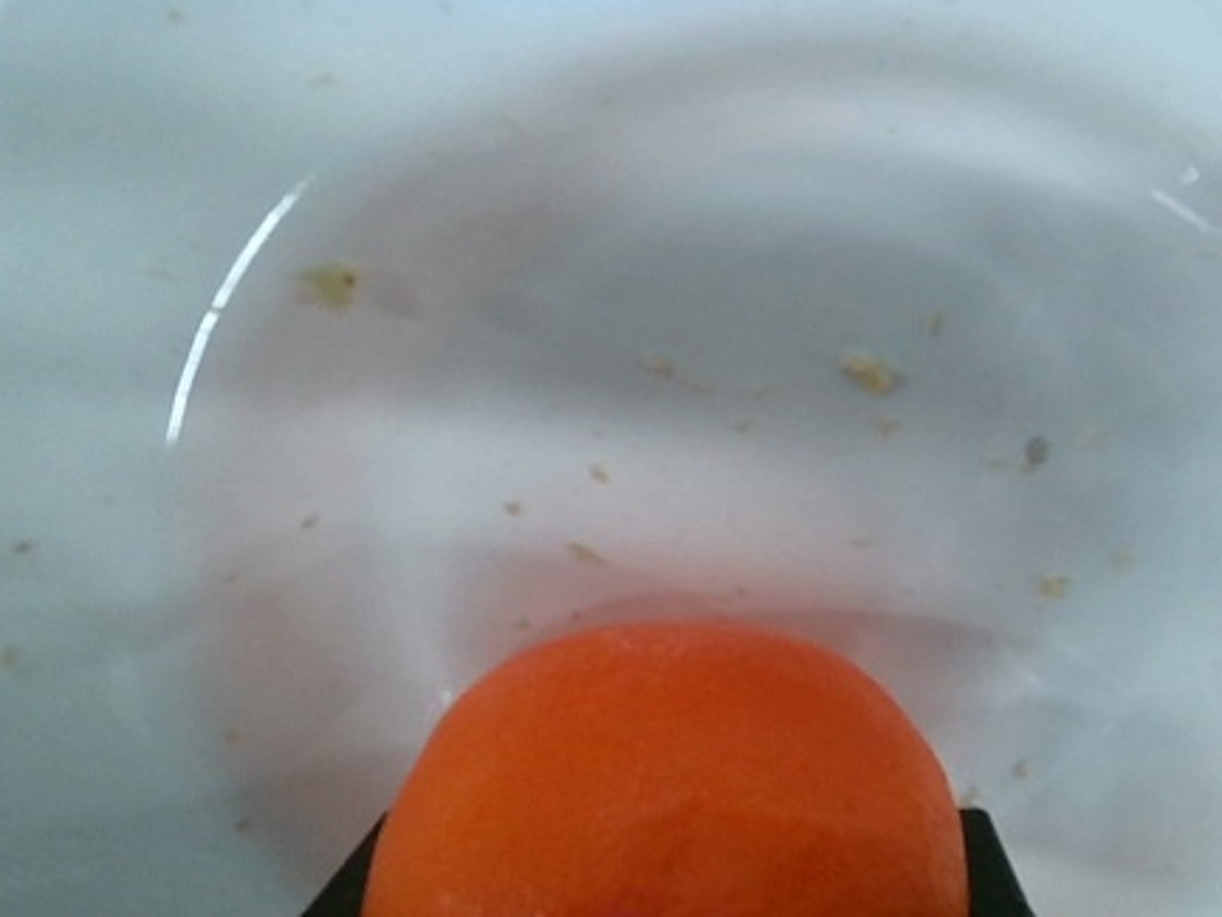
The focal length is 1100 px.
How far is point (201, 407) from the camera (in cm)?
14.0
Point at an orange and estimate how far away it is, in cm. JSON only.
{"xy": [667, 876], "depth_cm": 10.9}
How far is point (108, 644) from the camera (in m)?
0.14
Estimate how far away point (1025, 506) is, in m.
0.16
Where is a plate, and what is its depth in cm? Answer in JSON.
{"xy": [1011, 227], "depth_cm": 13.9}
